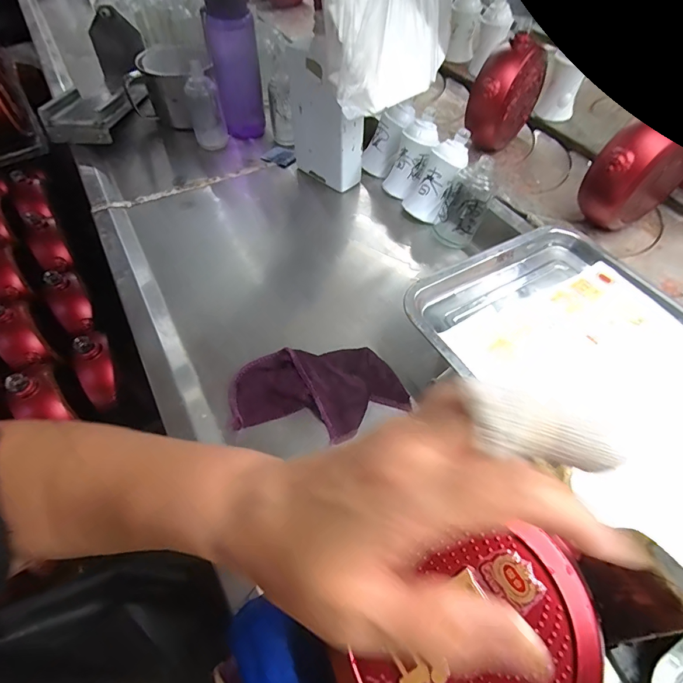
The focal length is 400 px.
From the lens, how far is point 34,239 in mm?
680

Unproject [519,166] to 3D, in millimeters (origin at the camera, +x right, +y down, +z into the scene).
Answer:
(278, -274, 621)

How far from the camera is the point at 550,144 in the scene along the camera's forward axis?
647mm

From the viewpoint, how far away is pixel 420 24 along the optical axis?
1.381 feet

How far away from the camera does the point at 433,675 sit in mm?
192

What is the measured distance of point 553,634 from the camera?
187mm

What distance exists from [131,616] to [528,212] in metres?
0.63

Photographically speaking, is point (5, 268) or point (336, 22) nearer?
point (336, 22)

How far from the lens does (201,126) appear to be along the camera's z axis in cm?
68.0

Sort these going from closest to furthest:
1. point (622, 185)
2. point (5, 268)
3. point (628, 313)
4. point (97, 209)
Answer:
point (628, 313) → point (622, 185) → point (97, 209) → point (5, 268)

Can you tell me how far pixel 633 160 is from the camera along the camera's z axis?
0.44 m

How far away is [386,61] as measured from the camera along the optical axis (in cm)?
41.7

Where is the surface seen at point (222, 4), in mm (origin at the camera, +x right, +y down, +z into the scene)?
(-176, -496, 584)

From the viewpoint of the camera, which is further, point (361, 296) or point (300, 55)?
point (361, 296)

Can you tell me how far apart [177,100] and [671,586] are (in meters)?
0.85

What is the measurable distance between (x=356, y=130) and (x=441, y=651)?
586mm

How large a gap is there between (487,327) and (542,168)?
0.38 metres

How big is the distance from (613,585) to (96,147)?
0.87m

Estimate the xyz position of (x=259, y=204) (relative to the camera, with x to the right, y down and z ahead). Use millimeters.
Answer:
(-136, -228, 660)

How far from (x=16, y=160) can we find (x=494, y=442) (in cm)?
104.9

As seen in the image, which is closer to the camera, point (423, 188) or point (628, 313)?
point (628, 313)

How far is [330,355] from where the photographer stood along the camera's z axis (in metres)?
0.42

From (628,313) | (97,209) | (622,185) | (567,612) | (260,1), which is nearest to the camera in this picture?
(567,612)
